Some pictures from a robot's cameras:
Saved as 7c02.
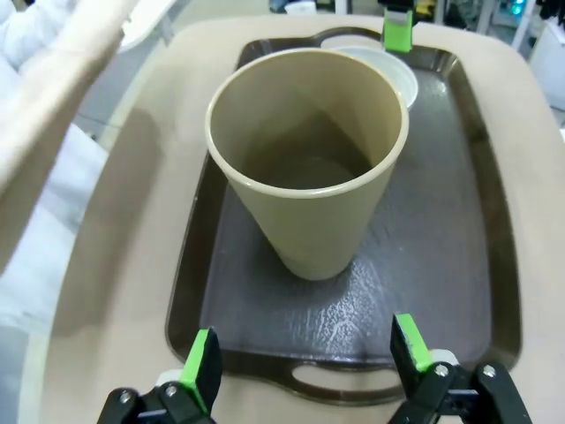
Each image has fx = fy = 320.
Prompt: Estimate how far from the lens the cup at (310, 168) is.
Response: 8.8 in

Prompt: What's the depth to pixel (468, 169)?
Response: 11.4 in

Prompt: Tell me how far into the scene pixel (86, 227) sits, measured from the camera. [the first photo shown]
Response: 12.3 in

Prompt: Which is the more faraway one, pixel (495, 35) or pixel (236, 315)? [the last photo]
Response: pixel (495, 35)

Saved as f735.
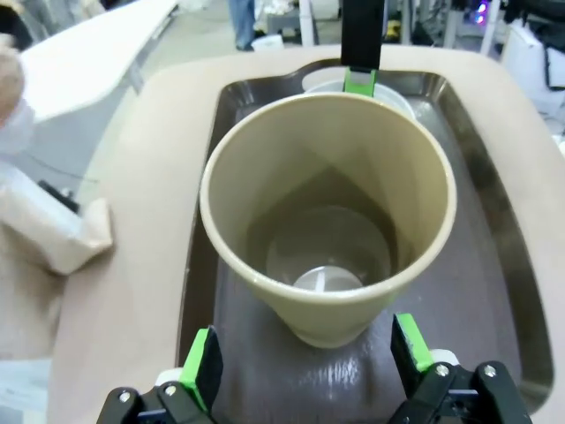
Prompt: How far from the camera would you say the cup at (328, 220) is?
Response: 7.6 in

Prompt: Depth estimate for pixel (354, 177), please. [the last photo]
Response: 6.3 in

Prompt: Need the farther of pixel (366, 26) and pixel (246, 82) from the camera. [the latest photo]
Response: pixel (246, 82)

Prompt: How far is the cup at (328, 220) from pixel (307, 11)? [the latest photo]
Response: 69.9 in

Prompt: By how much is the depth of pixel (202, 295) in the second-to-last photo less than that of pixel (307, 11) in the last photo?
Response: 50.2 in

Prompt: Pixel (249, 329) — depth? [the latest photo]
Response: 9.3 in

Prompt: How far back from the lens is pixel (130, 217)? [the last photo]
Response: 12.3 in

